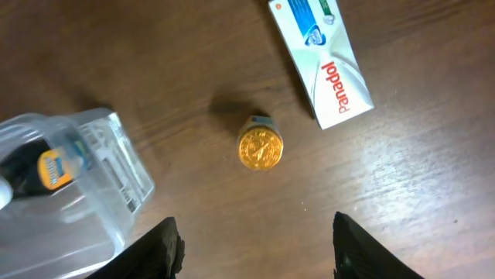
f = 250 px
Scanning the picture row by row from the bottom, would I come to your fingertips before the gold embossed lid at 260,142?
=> yes
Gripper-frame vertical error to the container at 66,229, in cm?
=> down: 13.1
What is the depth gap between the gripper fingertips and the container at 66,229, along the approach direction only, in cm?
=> 13.2
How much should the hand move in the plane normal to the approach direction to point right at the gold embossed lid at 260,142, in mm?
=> right: 12 / down: 23
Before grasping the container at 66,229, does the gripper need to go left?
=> yes
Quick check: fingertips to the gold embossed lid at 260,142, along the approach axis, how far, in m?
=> 0.125
